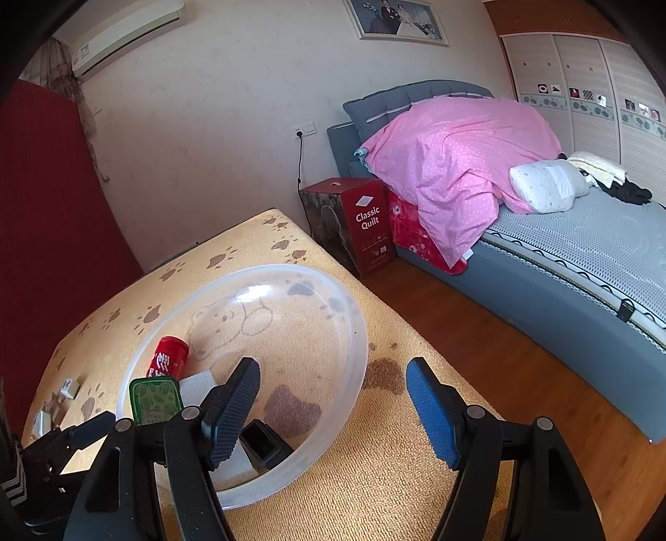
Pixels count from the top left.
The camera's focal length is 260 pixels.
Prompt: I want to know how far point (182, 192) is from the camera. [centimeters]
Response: Approximately 132.5 cm

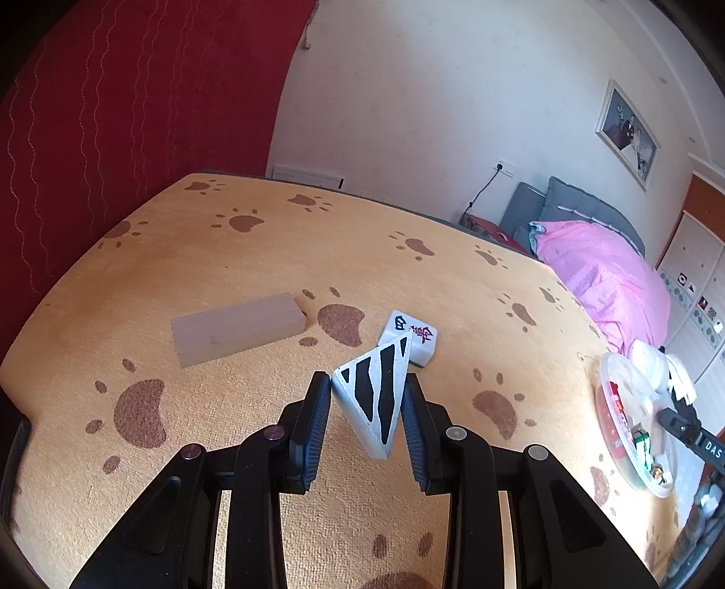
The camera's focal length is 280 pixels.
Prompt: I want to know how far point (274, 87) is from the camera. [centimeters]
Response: Approximately 89.4 cm

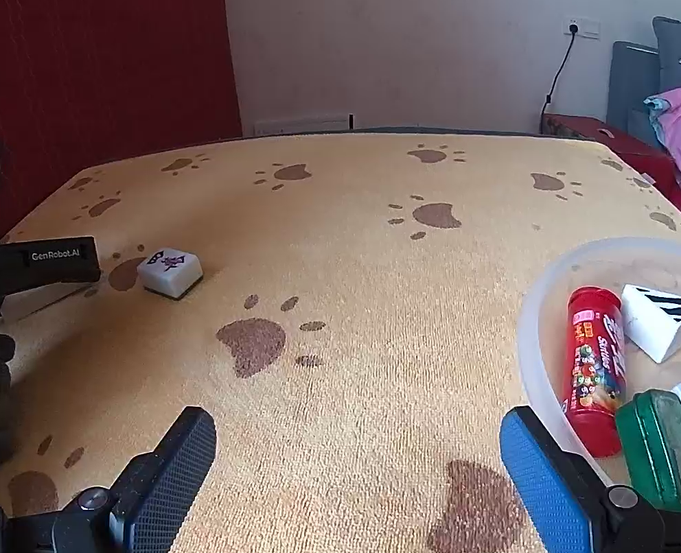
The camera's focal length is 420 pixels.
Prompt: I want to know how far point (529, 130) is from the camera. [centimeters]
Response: Approximately 153.2 cm

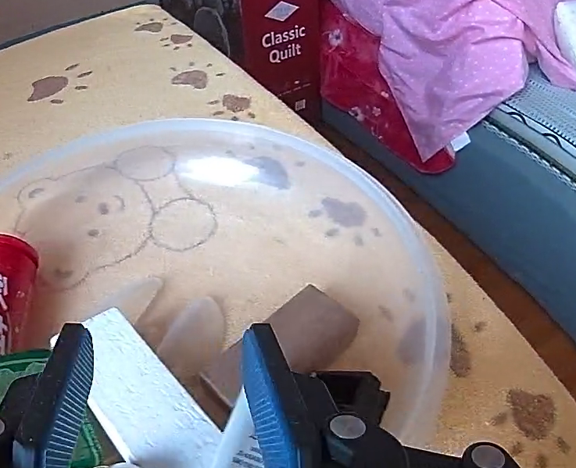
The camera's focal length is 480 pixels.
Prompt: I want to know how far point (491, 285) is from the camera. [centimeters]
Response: Approximately 109.9 cm

